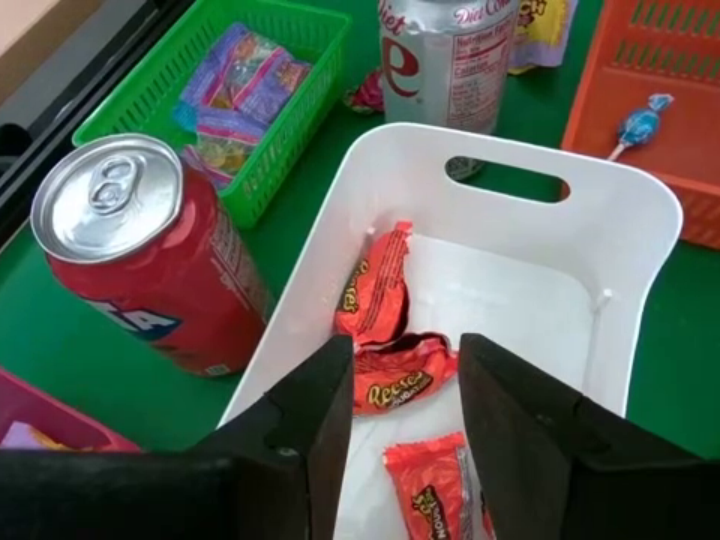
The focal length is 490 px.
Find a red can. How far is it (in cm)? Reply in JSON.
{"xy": [135, 233], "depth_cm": 15.9}
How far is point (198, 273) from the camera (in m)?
0.178
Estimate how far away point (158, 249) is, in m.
0.160
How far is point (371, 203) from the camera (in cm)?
24.5
